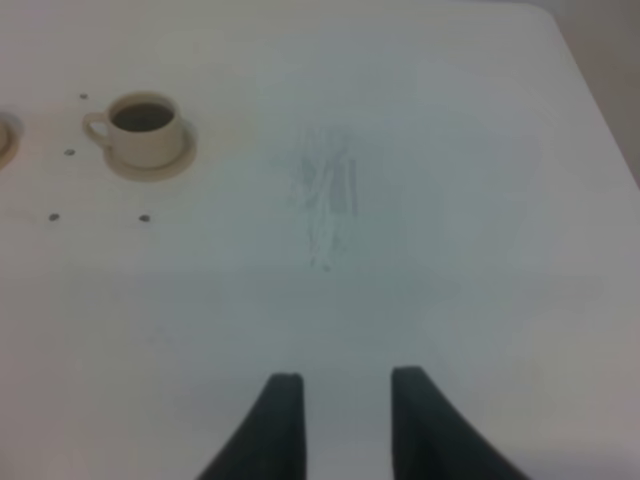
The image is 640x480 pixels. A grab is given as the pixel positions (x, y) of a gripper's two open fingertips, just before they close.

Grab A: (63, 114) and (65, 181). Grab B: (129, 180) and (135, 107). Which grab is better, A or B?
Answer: B

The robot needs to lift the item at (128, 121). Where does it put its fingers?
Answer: [[89, 147], [194, 121]]

